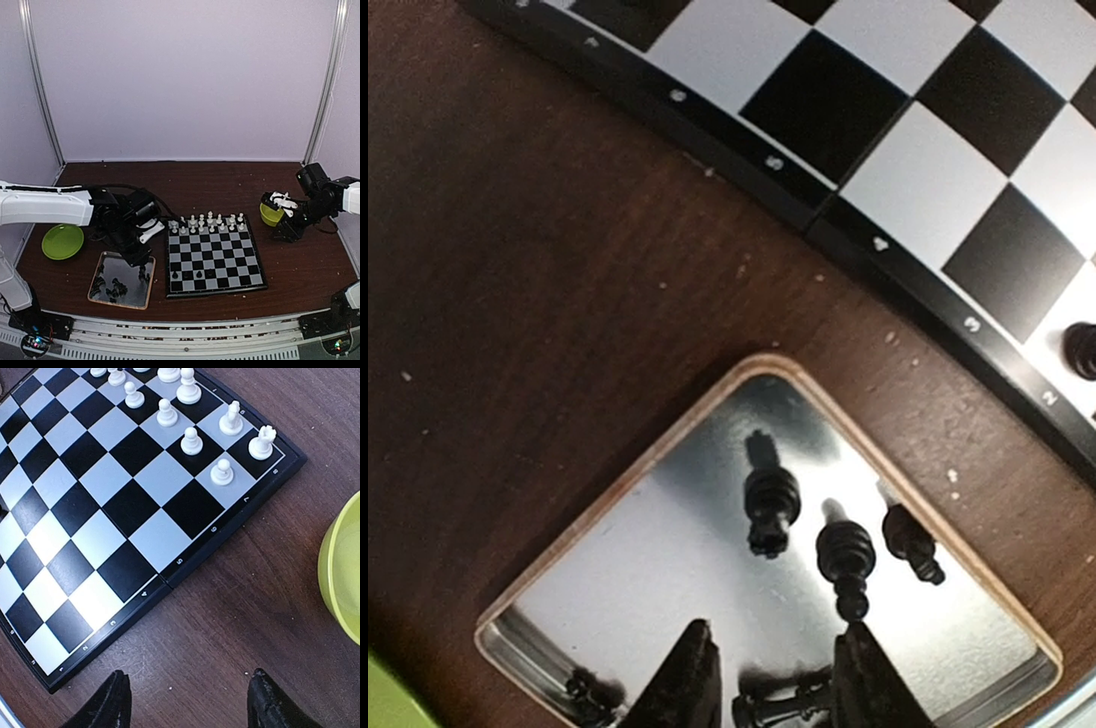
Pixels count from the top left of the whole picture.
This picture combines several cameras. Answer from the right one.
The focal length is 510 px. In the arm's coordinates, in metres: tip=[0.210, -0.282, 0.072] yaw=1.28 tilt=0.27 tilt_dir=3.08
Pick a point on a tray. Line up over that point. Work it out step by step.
Tray: at (653, 563)
Spot straight below the gripper: (785, 555)
Error right in the image ≈ -0.045 m
Error up in the image ≈ -0.020 m
Image right, in the arm's axes = (cos(yaw), sin(yaw)) = (cos(1.28), sin(1.28)) = (0.287, 0.958)
Image up, in the arm's axes = (-sin(yaw), cos(yaw)) = (-0.958, 0.287)
Move = error right * image right + error up * image up = -0.045 * (0.287, 0.958) + (-0.020) * (-0.958, 0.287) = (0.006, -0.049) m
New position = tip + move = (0.210, -0.282) + (0.006, -0.049) = (0.216, -0.331) m
Distance to move = sqrt(0.006^2 + (-0.049)^2) = 0.049 m
Lined up before moving (within 0.02 m)? 0.049 >= 0.02, so no
